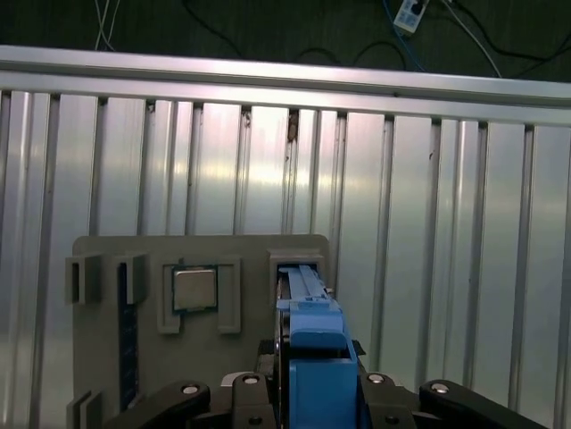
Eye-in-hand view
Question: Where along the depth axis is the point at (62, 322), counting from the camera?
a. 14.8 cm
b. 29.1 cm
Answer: b

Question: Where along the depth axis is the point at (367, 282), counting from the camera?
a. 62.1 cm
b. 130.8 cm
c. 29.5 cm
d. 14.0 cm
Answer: c

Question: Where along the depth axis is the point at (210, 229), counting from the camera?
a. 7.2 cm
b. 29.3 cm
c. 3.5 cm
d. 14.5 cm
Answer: b

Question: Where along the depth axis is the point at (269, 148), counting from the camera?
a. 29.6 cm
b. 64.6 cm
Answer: a

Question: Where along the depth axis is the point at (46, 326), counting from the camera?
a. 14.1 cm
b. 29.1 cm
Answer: b

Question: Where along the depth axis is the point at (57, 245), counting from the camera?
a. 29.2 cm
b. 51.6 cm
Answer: a

